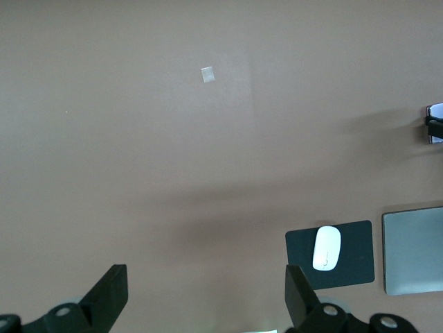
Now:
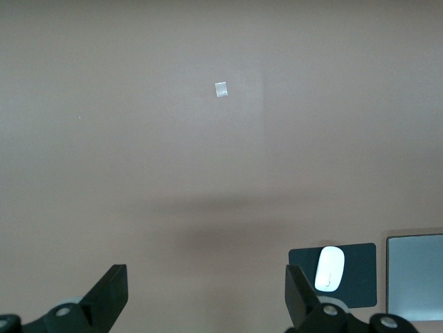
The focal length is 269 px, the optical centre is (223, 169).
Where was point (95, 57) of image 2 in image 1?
[77, 49]
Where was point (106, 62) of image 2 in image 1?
[88, 54]
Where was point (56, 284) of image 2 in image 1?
[57, 279]
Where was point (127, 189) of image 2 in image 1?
[120, 181]
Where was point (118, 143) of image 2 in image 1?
[108, 136]
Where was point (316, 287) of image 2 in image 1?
[314, 267]
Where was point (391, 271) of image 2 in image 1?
[387, 247]
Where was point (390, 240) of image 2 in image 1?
[385, 216]
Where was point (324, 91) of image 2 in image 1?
[312, 70]
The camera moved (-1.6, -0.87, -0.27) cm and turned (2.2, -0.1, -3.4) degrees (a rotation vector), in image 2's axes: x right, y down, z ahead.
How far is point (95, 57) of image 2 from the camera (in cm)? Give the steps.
In image 1: (77, 49)
Lens distortion: small
With the camera's turn undone = (77, 49) rotated by (-2.2, 0.1, 3.4) degrees = (87, 53)
Parallax in x = 87 - 95 = -8 px, too small to triangulate
Estimated depth ≈ 58.7 cm
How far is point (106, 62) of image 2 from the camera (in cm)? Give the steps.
In image 1: (88, 54)
Lens distortion: small
With the camera's turn undone = (88, 54) rotated by (-2.2, 0.1, 3.4) degrees = (97, 59)
Parallax in x = 97 - 106 = -9 px, too small to triangulate
Estimated depth ≈ 58.8 cm
